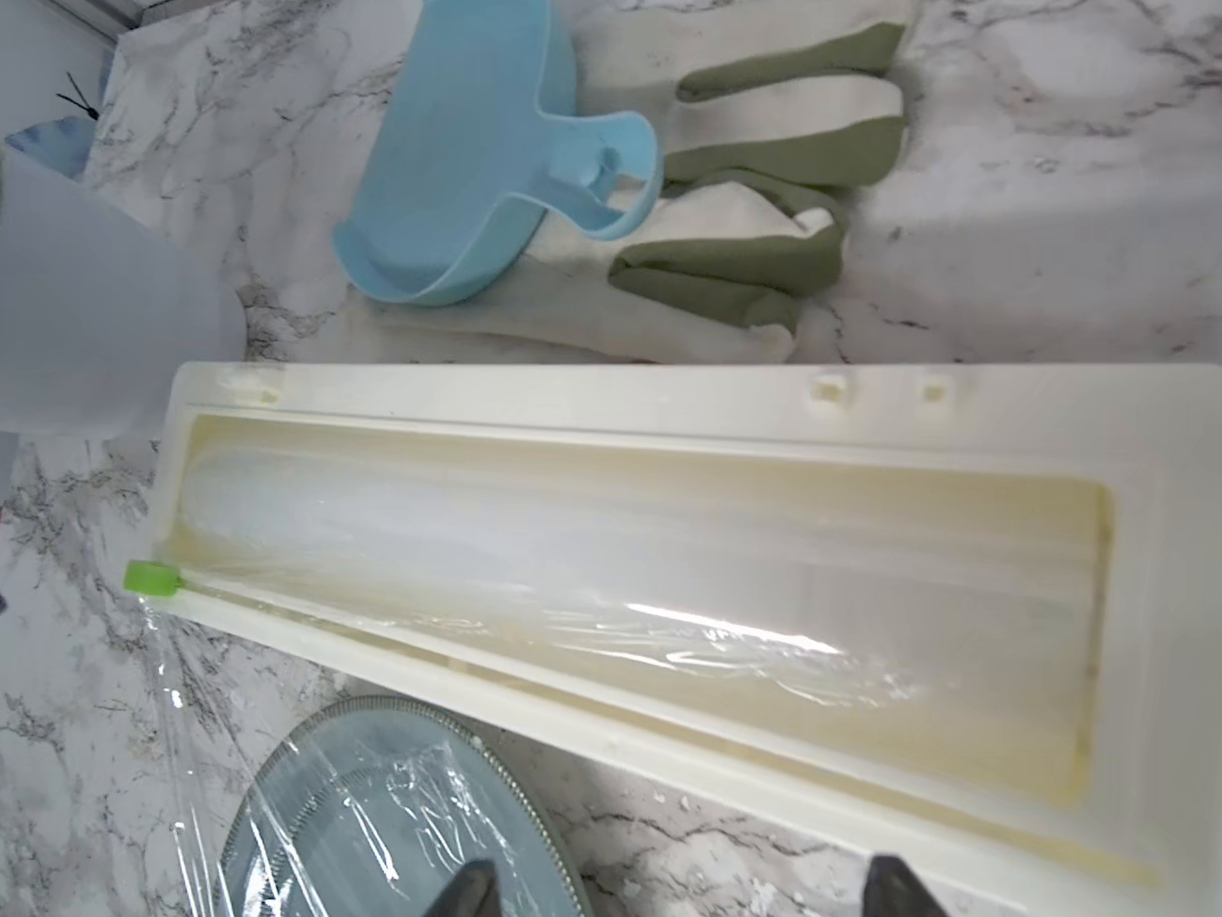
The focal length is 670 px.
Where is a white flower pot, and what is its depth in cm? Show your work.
Position in the image: (100, 304)
Edge pixels: (25, 433), (138, 224)
Span in pixels = √((138 − 25)² + (433 − 224)²) = 238 px
Real span ≈ 10.9 cm
Depth = focal length × real span / span in pixels = 670 × 10.9 / 238 = 30.7 cm
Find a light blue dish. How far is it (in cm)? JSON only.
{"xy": [487, 150], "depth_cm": 29.3}
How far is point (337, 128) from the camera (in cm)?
37.2
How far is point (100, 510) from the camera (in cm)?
44.4
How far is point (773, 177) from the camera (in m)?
0.230
